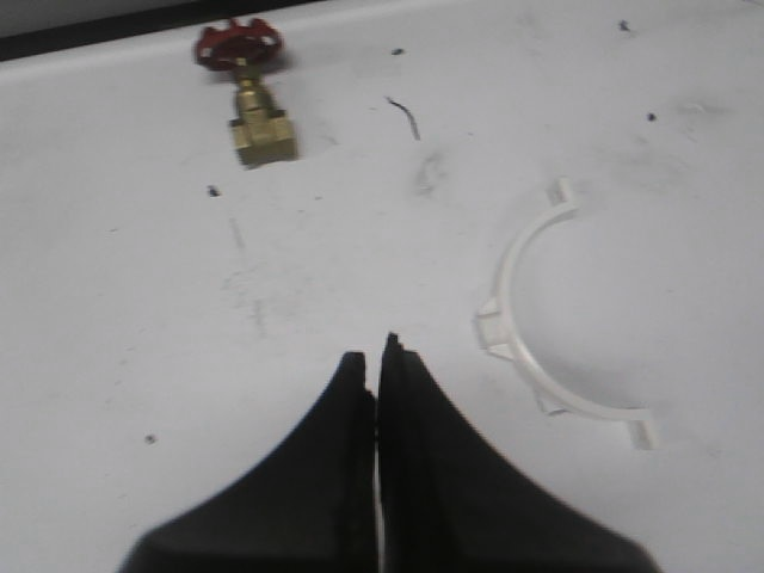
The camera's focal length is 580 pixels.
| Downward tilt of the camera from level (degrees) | 76 degrees |
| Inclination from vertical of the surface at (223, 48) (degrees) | 5 degrees |
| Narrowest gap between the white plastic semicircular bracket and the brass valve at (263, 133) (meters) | 0.13 metres |
